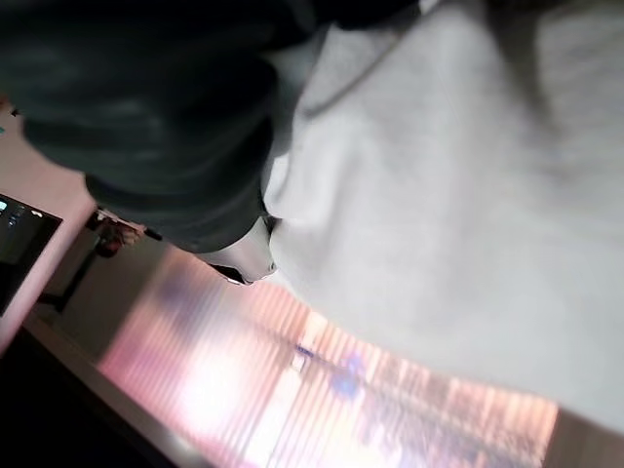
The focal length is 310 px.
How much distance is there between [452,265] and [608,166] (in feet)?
0.115

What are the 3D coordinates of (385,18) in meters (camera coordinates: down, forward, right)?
(-0.057, 0.077, 0.021)

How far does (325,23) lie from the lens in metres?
0.078

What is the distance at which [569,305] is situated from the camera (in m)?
0.070

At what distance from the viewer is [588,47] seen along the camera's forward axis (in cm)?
6.0

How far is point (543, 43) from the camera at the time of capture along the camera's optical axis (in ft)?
0.211

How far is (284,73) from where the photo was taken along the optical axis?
0.081 meters

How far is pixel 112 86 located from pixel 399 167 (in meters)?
0.064

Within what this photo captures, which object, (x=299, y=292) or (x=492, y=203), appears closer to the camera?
(x=492, y=203)

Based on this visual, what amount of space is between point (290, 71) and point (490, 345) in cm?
8.9

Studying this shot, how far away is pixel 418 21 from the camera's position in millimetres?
71

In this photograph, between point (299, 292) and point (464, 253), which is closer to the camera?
point (464, 253)

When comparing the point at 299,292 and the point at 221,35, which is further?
the point at 299,292

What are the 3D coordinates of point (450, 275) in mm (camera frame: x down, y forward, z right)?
(7, 80, 39)

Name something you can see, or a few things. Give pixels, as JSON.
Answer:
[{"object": "duvet", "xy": [458, 195]}]

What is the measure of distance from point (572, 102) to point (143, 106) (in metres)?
0.086

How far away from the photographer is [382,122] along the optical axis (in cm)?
7.7

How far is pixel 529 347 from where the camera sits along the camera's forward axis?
3.10 inches
